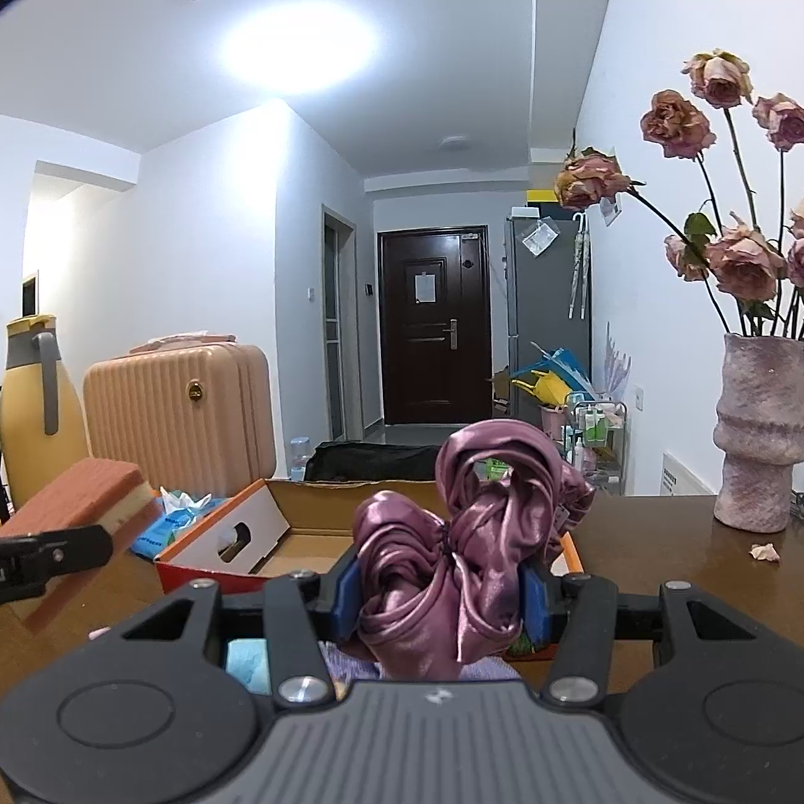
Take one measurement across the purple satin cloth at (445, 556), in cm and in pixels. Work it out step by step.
Real size ≈ 7.6 cm
Edges: (383, 670), (521, 422)
Size in the image = √((521 - 383)² + (670 - 422)²) = 284 px
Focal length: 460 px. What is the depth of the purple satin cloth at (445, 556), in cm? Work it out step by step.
Depth = focal length · real size / size in the image = 460 · 7.6 / 284 = 12.3 cm
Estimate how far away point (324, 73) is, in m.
2.093
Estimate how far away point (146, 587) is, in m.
0.390
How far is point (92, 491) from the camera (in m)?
0.169
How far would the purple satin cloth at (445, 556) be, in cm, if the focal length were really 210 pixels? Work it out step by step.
Depth = focal length · real size / size in the image = 210 · 7.6 / 284 = 5.6 cm
